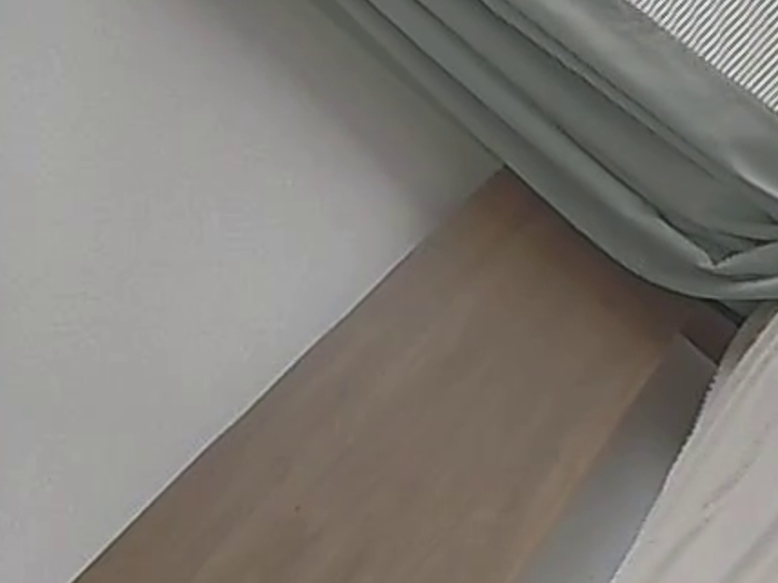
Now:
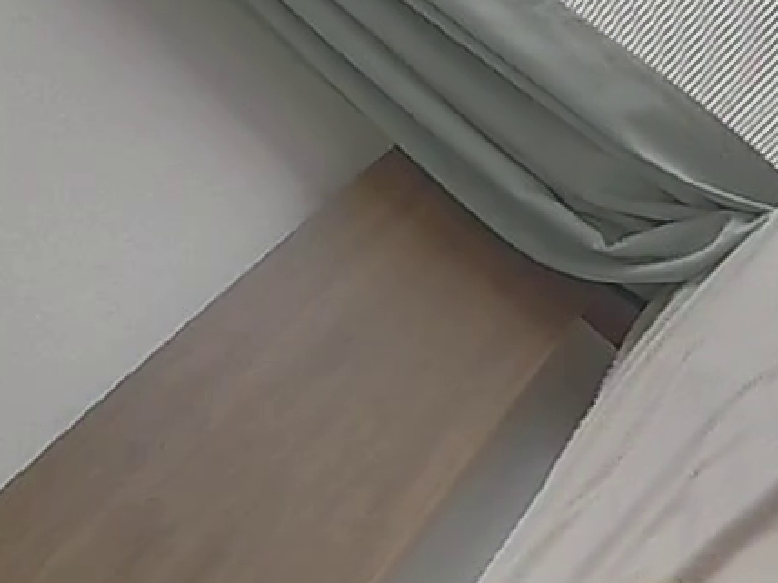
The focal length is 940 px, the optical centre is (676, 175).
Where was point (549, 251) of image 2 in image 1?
[656, 269]
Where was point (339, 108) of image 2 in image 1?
[449, 129]
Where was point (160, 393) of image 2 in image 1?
[298, 407]
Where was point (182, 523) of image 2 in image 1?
[325, 532]
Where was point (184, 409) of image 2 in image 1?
[321, 422]
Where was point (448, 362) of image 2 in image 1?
[562, 374]
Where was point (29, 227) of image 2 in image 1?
[158, 247]
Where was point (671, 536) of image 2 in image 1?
out of view
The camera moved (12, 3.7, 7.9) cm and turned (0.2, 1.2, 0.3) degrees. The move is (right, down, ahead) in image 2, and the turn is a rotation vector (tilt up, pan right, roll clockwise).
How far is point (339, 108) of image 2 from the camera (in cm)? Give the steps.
Same point in image 1: (449, 129)
Lens distortion: too large to triangulate
Depth by eye ≈ 145.0 cm
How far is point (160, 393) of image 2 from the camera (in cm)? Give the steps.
Same point in image 1: (298, 407)
Lens distortion: too large to triangulate
Depth by eye ≈ 103.0 cm
